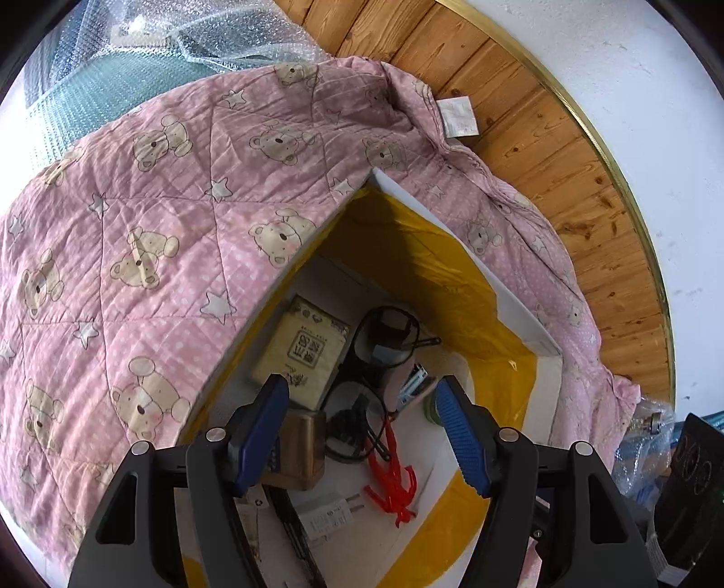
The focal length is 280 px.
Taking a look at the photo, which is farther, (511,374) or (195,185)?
(511,374)

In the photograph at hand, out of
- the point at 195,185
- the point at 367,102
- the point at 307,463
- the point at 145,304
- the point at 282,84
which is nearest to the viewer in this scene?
the point at 307,463

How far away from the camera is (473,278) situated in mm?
181

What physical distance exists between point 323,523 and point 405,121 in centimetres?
48.7

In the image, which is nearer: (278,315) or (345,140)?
(278,315)

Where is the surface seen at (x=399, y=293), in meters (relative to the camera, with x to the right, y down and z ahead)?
(0.033, -0.011, 0.242)

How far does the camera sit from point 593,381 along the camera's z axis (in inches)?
17.91

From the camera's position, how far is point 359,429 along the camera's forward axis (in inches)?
7.93

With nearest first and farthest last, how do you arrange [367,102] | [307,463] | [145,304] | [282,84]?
[307,463] < [145,304] < [282,84] < [367,102]

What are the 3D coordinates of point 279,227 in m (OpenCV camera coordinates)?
(-0.072, -0.069, 0.230)

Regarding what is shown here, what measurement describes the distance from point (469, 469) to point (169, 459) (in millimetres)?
95

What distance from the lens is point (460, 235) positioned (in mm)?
331

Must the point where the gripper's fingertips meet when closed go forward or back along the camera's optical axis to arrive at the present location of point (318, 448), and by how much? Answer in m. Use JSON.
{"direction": "forward", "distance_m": 0.036}

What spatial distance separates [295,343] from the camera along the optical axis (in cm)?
19.8

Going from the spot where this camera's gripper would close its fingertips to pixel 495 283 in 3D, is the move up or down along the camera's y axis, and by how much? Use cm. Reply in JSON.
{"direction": "up", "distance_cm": 5.0}

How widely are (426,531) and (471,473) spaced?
0.204m

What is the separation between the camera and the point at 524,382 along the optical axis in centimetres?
21.9

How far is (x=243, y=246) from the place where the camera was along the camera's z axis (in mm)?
213

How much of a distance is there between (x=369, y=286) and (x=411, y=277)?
4.8 centimetres

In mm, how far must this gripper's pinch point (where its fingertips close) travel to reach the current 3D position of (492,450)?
74

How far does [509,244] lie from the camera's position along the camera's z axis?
1.246 feet

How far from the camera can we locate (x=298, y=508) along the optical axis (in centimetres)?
17.7

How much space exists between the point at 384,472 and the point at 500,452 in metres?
0.181

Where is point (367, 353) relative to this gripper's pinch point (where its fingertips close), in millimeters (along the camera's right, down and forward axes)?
(5, 5, 99)

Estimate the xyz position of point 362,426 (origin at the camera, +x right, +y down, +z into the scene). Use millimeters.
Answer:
(0, 94, 202)

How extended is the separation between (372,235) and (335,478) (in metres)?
0.198

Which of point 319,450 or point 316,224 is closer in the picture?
point 319,450
